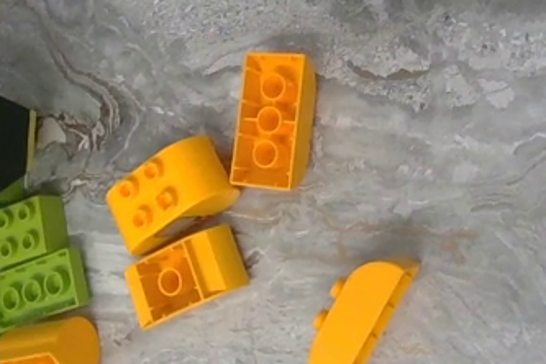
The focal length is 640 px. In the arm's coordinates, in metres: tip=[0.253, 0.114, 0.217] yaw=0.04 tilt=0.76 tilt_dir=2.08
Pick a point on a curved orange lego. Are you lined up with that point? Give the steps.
Curved orange lego: pixel (353, 325)
Where the gripper would land if lowered vertically: (494, 266)
Error right in the image: about -0.054 m
Error up in the image: about -0.022 m
Image right, in the arm's axes = (cos(yaw), sin(yaw)) = (cos(0.04), sin(0.04)) = (0.999, 0.040)
Image up, in the arm's axes = (-sin(yaw), cos(yaw)) = (-0.040, 0.999)
Move = error right * image right + error up * image up = -0.054 * (0.999, 0.040) + (-0.022) * (-0.040, 0.999) = (-0.053, -0.024) m
Goal = tip + move = (0.253, 0.114) + (-0.053, -0.024) = (0.200, 0.090) m
Length of the move = sqrt((-0.053)^2 + (-0.024)^2) = 0.058 m
Lined up (within 0.02 m)? 0.058 >= 0.02, so no
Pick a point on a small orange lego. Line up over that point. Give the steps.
Small orange lego: pixel (276, 104)
Where the gripper would land if lowered vertically: (494, 266)
Error right in the image: about -0.093 m
Error up in the image: about 0.078 m
Image right, in the arm's axes = (cos(yaw), sin(yaw)) = (cos(0.04), sin(0.04)) = (0.999, 0.040)
Image up, in the arm's axes = (-sin(yaw), cos(yaw)) = (-0.040, 0.999)
Move = error right * image right + error up * image up = -0.093 * (0.999, 0.040) + 0.078 * (-0.040, 0.999) = (-0.096, 0.074) m
Goal = tip + move = (0.253, 0.114) + (-0.096, 0.074) = (0.157, 0.188) m
Length of the move = sqrt((-0.096)^2 + 0.074^2) = 0.121 m
Lined up already (within 0.02 m)? 0.121 >= 0.02, so no
